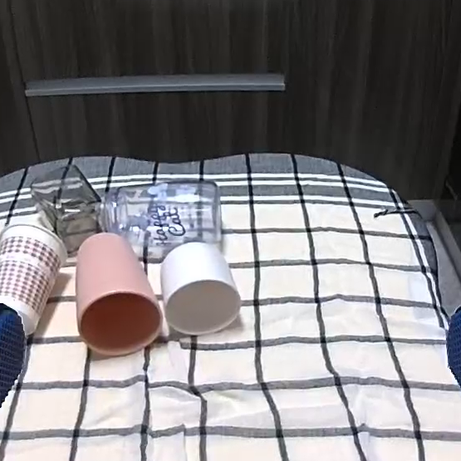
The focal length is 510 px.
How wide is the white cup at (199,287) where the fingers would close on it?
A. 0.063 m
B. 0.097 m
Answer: A. 0.063 m
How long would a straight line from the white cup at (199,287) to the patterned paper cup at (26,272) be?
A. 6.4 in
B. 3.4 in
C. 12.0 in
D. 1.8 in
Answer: A. 6.4 in
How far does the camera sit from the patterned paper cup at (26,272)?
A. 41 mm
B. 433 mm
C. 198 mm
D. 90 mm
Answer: B. 433 mm
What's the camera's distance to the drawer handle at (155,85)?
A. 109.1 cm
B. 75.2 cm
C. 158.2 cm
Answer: A. 109.1 cm
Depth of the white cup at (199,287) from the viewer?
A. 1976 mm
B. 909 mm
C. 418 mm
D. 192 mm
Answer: C. 418 mm
